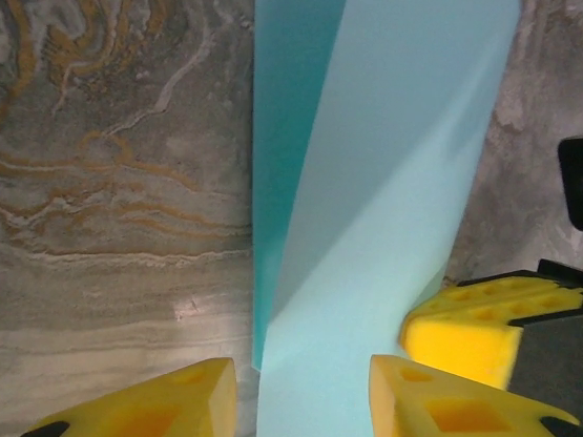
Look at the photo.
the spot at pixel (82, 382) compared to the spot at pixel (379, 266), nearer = The spot at pixel (82, 382).
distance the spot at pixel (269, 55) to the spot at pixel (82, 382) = 8.3 centimetres.
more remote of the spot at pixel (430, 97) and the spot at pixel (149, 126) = The spot at pixel (430, 97).
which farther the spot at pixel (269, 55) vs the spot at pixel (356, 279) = The spot at pixel (356, 279).
